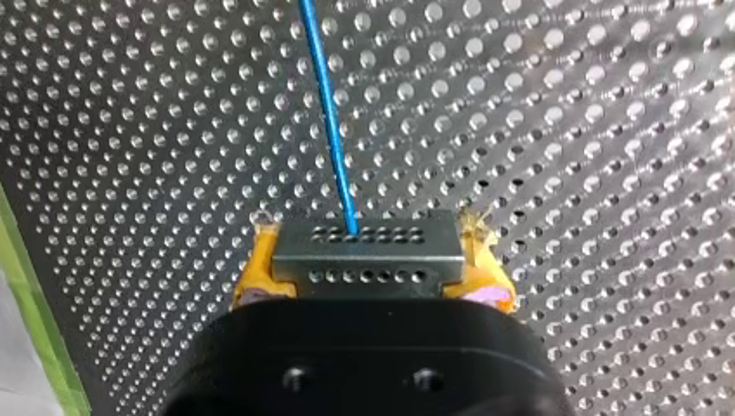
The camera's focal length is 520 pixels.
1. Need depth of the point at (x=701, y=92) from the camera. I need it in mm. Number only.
258
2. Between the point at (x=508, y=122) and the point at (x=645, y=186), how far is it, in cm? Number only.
8.1
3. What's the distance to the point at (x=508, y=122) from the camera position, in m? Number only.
0.291
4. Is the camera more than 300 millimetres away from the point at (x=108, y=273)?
yes
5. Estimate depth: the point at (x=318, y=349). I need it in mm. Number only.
78
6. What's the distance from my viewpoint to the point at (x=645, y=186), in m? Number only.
0.284
